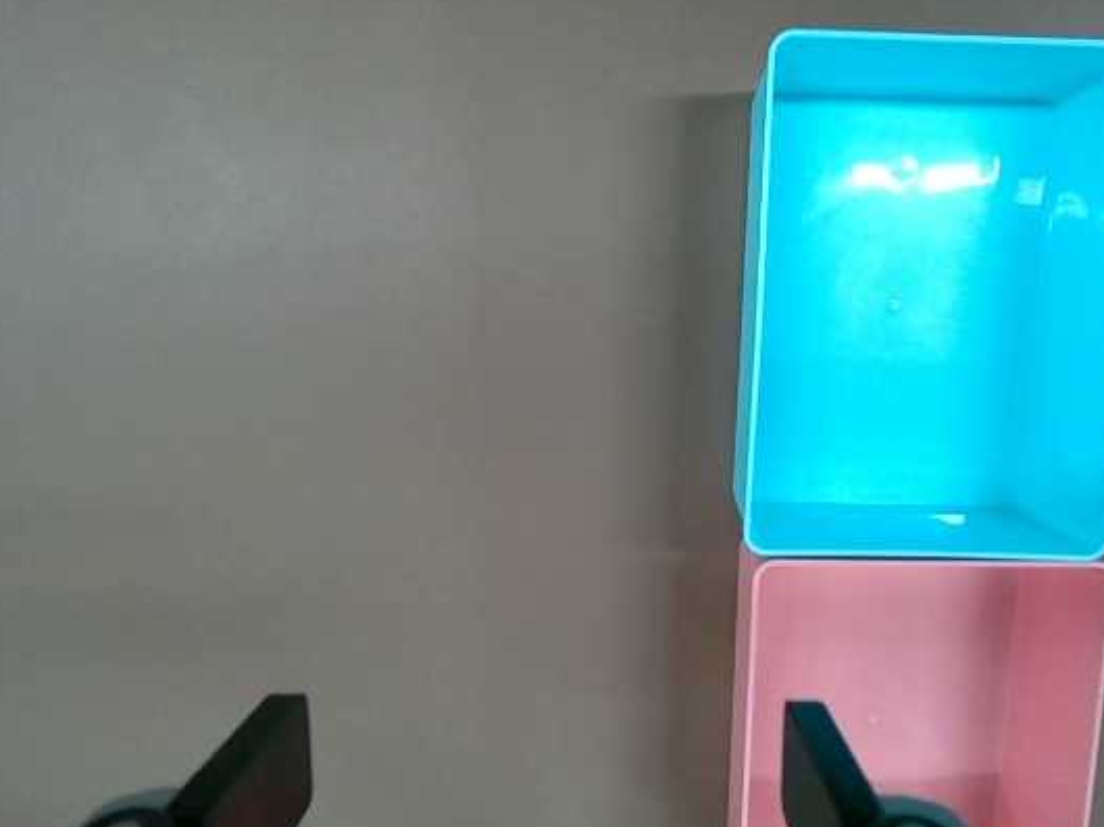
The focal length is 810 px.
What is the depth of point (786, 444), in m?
0.607
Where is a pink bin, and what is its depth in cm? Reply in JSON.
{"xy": [957, 669], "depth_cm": 63.2}
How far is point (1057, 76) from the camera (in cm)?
52.3
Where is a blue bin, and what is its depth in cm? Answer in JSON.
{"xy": [950, 188], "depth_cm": 58.1}
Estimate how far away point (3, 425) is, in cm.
59.5
